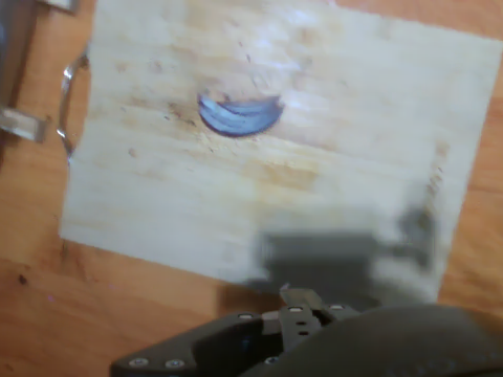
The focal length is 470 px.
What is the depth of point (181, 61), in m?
0.403
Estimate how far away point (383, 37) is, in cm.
38.0
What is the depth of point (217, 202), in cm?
41.2
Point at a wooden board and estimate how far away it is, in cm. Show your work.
Position in the image: (182, 193)
Edge pixels: (88, 111), (469, 172)
Span in the image = sqrt((469 - 88)^2 + (172 - 111)^2) = 386 px
True span: about 32.4 cm
Distance = focal length * true span / span in the image = 470 * 32.4 / 386 = 39.5 cm
